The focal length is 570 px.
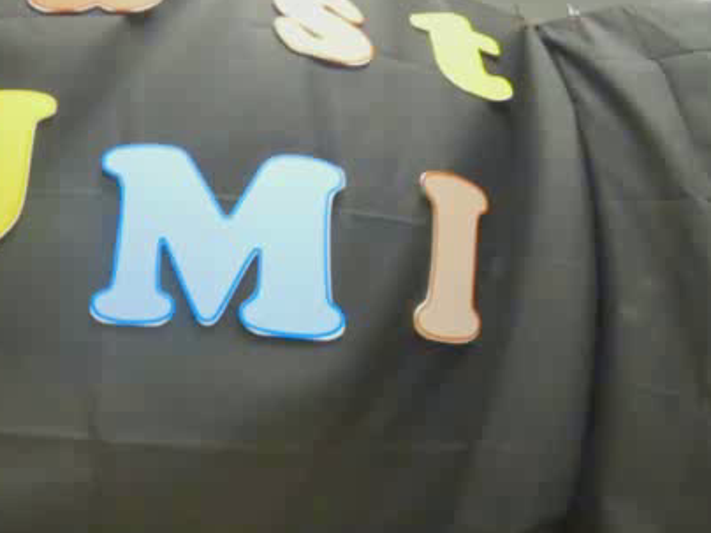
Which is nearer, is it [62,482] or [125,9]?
[62,482]

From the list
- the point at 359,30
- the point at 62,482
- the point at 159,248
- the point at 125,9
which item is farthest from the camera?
the point at 359,30

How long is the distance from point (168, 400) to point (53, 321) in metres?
0.226

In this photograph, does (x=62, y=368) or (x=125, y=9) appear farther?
(x=125, y=9)

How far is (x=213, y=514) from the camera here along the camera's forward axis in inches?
30.69

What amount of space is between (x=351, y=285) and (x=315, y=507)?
1.378ft

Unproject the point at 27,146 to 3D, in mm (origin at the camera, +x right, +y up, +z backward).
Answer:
(-512, 256, -817)

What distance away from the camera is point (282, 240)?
0.936m

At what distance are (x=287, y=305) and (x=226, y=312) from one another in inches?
4.05

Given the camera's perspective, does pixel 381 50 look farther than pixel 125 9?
Yes

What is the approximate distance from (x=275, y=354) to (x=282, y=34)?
70.9cm

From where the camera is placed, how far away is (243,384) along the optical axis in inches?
33.60

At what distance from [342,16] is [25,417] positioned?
3.586 ft

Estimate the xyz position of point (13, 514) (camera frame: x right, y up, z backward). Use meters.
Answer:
(-0.486, -0.414, -0.634)

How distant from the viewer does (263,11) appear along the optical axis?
1.072 metres

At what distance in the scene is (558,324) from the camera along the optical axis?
1.164 metres

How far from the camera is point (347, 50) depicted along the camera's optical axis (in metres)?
1.101

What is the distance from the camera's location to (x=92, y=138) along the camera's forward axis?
0.872 m

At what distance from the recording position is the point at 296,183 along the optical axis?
0.970 meters

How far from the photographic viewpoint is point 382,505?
917 millimetres

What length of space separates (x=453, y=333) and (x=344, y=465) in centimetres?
33.8

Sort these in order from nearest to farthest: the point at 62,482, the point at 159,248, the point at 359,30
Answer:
the point at 62,482 → the point at 159,248 → the point at 359,30

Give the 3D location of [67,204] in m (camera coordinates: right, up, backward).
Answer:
(-0.444, 0.128, -0.820)
